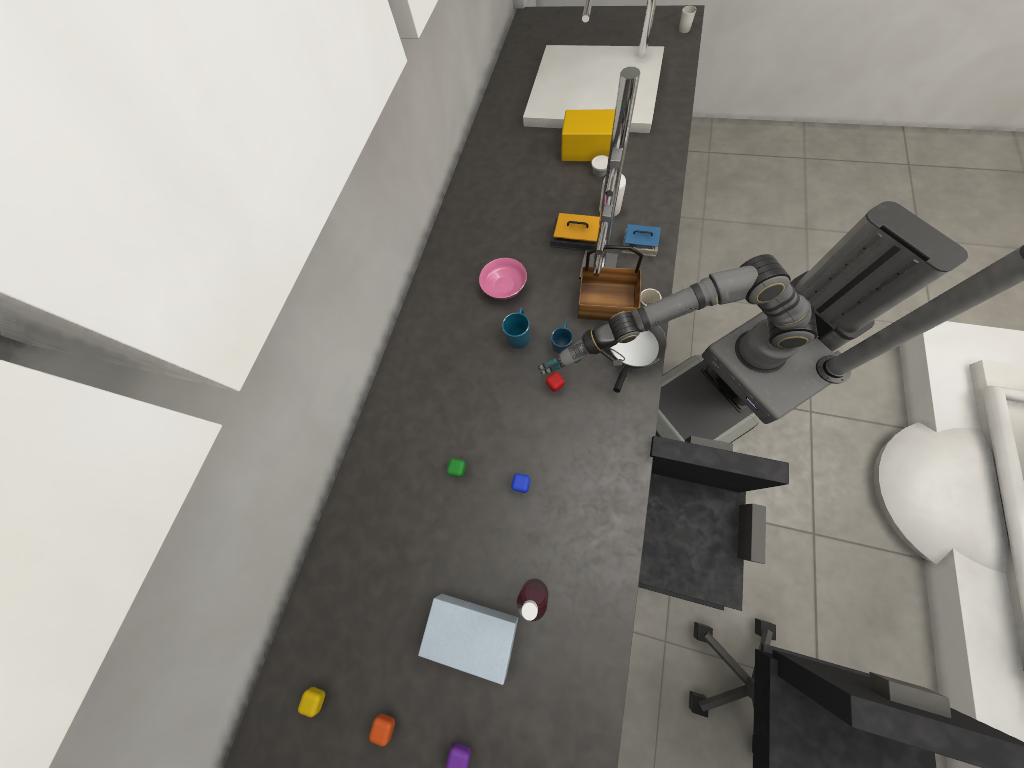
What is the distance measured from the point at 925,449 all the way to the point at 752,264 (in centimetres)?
164.9

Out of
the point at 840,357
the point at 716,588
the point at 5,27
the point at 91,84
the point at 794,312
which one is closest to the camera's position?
the point at 5,27

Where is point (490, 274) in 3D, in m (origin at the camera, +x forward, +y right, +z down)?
(1.353, -0.079, -0.402)

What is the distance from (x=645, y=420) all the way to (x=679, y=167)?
105.1cm

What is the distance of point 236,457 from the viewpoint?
82.9 centimetres

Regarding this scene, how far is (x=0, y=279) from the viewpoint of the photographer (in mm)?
242

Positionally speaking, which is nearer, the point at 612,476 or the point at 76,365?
the point at 76,365

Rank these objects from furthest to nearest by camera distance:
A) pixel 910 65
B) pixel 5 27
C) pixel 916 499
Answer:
1. pixel 910 65
2. pixel 916 499
3. pixel 5 27

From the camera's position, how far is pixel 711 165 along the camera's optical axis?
8.327ft

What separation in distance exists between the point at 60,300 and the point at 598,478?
1.051 m

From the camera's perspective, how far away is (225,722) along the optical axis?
0.939 m

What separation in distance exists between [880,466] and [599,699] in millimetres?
1752

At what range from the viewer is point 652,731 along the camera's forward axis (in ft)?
5.000

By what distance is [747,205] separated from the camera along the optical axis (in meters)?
2.388

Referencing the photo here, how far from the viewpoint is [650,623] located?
65.17 inches

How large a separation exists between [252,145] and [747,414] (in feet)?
6.286

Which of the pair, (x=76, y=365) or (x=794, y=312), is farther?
(x=794, y=312)

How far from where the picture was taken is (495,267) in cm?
135.2

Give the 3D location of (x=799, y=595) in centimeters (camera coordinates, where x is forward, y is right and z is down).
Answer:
(163.0, 127.0, 93.4)

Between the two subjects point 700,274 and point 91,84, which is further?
point 700,274

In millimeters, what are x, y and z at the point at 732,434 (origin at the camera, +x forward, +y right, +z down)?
(1691, 1011, 232)

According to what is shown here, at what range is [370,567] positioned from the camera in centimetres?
106.1

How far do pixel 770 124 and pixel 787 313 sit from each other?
2.647 meters
